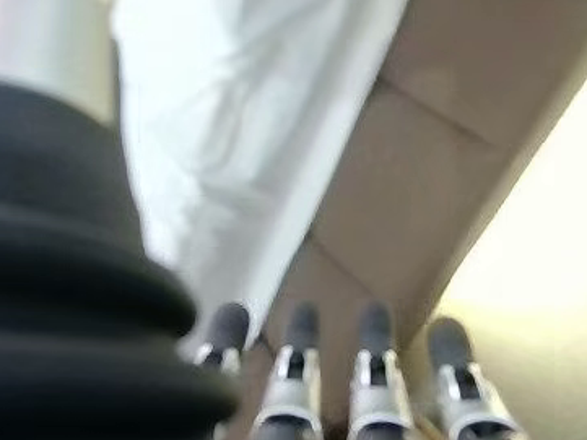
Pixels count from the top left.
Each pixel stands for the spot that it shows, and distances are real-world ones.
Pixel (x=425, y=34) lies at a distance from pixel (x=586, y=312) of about 377 millimetres.
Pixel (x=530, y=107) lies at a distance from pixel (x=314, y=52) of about 206 millimetres.
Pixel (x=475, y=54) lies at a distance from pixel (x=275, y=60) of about 184 millimetres.
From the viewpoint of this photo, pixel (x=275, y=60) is 491 millimetres away.
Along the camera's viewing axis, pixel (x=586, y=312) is 603 millimetres out.
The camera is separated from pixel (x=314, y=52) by 502 millimetres.
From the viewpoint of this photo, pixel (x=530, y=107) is 462 millimetres away.
